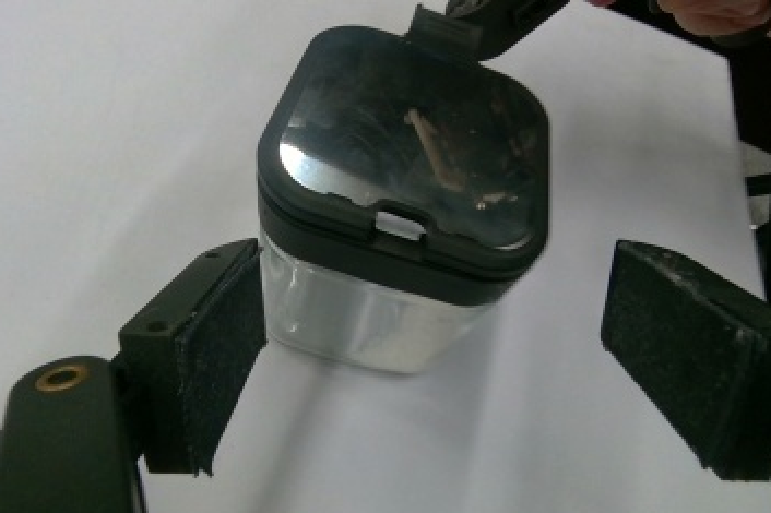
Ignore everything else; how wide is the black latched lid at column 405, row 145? 74mm.
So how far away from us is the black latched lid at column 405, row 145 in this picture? 124mm.
